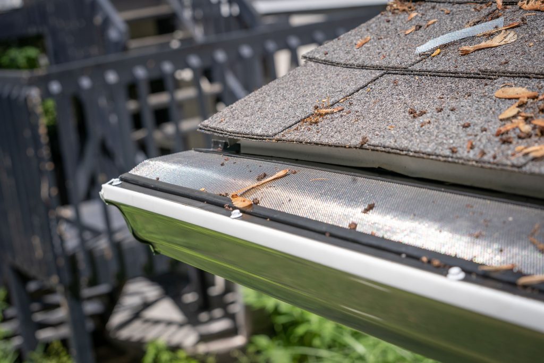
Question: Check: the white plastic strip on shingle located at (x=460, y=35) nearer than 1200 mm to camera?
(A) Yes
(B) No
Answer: A

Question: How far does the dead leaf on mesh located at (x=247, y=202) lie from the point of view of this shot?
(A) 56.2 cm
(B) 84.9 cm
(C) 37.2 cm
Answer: A

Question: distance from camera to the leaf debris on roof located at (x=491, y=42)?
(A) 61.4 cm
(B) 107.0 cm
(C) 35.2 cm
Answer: A

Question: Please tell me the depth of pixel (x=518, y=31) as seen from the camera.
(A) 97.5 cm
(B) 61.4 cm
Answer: B

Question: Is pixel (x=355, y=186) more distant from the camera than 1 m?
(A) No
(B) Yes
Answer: A

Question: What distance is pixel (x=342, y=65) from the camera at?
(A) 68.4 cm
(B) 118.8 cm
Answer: A

